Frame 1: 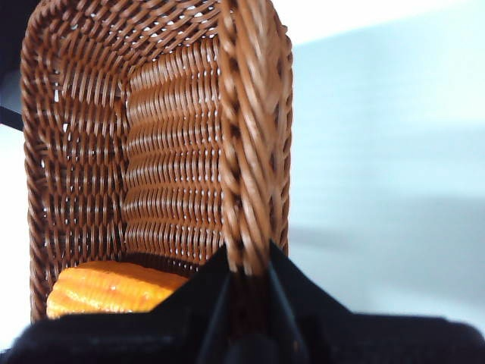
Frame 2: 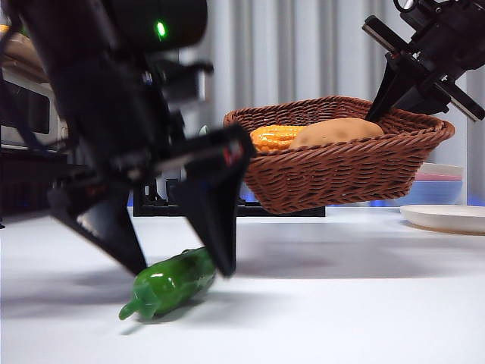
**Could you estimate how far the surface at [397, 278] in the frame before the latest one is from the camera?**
0.238 meters

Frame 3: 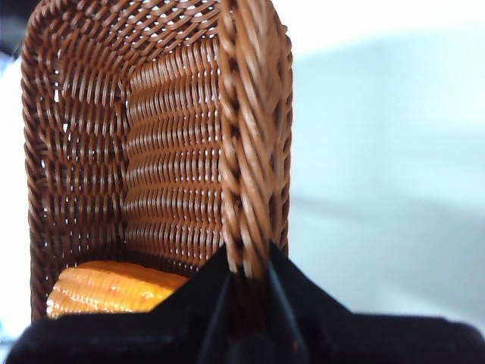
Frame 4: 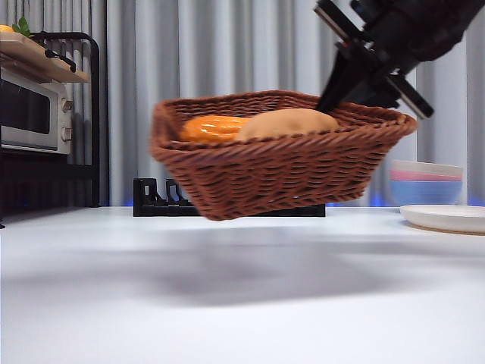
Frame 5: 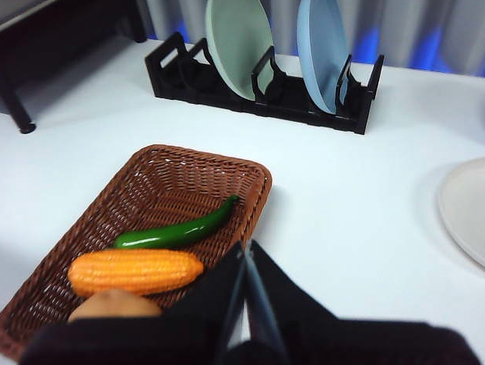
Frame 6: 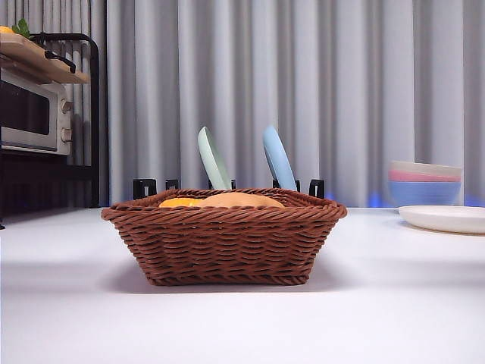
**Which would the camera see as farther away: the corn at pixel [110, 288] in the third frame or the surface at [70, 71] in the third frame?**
the surface at [70, 71] in the third frame

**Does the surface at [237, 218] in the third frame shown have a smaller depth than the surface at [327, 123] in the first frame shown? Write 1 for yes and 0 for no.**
1

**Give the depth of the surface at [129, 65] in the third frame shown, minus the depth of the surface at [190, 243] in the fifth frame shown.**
-0.179 meters

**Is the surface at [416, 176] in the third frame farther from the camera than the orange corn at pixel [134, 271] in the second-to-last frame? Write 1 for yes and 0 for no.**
0

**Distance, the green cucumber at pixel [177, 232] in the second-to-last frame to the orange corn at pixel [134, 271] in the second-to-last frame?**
0.067 meters

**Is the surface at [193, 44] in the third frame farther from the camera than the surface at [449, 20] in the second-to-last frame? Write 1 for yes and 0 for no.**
0

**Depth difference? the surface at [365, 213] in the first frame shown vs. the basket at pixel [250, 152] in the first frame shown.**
0.156 meters

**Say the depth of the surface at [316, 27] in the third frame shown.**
0.336 meters

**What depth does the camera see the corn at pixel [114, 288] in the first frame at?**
0.189 meters

